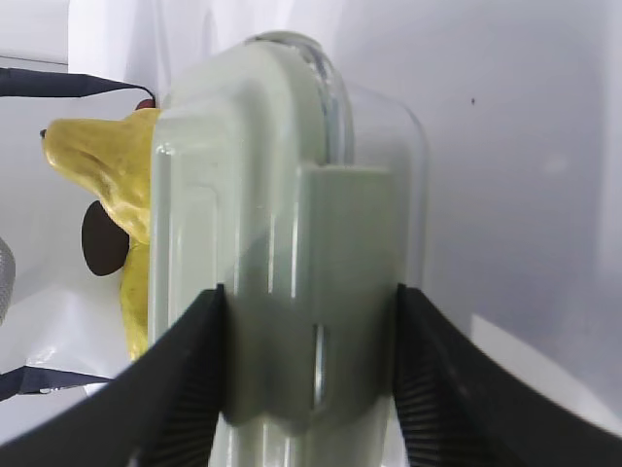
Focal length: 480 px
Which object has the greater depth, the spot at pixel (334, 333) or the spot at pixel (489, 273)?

The farther one is the spot at pixel (489, 273).

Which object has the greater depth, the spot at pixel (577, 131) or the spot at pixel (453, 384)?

The farther one is the spot at pixel (577, 131).

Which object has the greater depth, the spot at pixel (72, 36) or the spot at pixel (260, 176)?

The farther one is the spot at pixel (72, 36).

